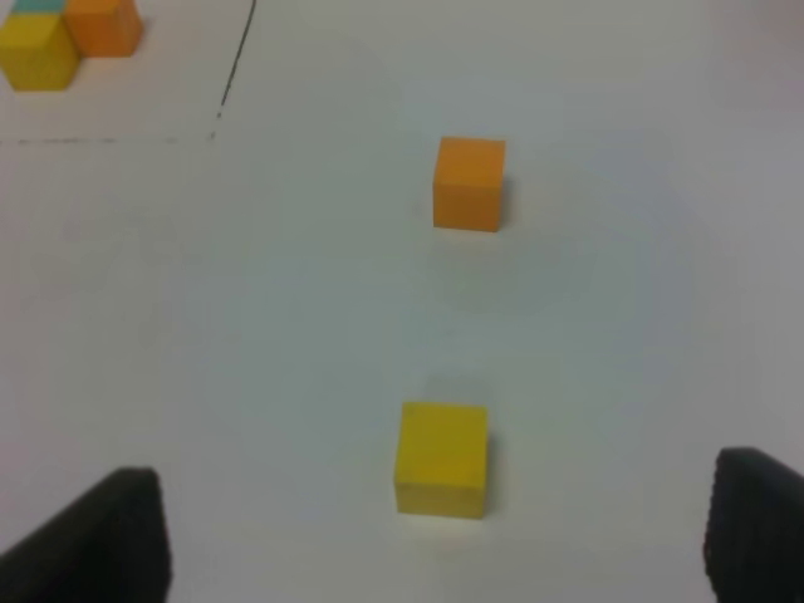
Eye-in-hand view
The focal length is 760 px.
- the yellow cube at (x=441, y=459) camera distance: 29 cm.
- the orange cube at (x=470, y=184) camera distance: 37 cm.
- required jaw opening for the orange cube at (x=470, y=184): 3 cm.
